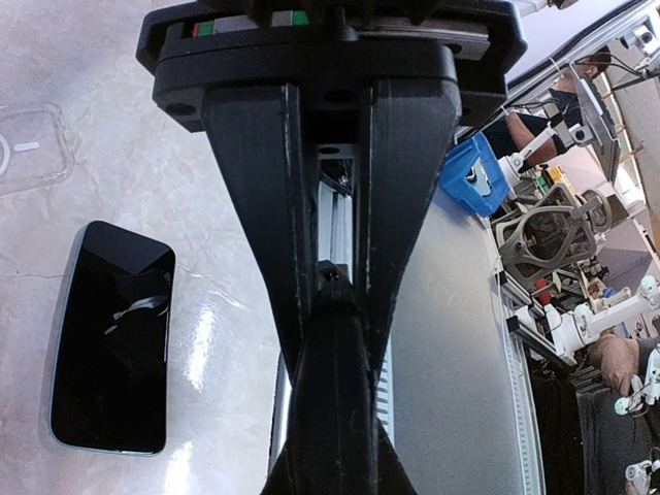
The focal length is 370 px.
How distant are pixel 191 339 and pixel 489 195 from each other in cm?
72.7

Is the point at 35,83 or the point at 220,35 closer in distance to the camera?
the point at 220,35

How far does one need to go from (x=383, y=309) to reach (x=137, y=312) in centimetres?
18.6

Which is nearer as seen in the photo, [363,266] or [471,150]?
[363,266]

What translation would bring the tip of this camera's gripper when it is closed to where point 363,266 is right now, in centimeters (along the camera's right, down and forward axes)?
(0.6, -4.7, -1.4)

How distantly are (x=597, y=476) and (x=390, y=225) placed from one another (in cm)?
108.2

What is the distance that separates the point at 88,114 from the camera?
246 mm

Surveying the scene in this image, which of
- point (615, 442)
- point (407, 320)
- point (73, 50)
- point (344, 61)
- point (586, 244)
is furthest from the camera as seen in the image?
point (586, 244)

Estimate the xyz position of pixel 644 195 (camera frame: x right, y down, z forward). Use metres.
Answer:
(3.874, -0.655, 3.308)

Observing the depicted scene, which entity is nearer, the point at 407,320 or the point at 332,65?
the point at 332,65

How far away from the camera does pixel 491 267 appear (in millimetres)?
758

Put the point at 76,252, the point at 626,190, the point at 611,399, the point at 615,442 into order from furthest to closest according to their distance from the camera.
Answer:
the point at 626,190, the point at 611,399, the point at 615,442, the point at 76,252

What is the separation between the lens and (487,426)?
443 millimetres

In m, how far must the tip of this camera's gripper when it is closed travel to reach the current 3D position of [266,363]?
0.185

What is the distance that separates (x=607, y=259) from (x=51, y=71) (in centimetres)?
419.0

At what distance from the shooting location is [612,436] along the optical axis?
2.229ft

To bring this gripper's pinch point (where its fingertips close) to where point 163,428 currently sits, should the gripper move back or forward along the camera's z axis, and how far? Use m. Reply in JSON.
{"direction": "forward", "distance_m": 0.089}

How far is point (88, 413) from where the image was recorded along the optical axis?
0.512 feet

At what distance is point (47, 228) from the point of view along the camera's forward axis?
19.0cm

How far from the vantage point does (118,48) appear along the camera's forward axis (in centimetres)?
30.0

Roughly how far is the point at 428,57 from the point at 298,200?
1.63 inches

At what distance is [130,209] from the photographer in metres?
0.244

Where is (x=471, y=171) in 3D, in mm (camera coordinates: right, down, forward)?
(327, -178, 794)

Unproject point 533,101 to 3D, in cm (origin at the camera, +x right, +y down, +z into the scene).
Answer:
(41.1, -29.7, 62.0)

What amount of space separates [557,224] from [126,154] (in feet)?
7.695

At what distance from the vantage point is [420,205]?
0.249ft

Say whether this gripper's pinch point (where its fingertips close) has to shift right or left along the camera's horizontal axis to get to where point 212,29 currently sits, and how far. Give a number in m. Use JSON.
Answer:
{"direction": "left", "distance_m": 0.029}
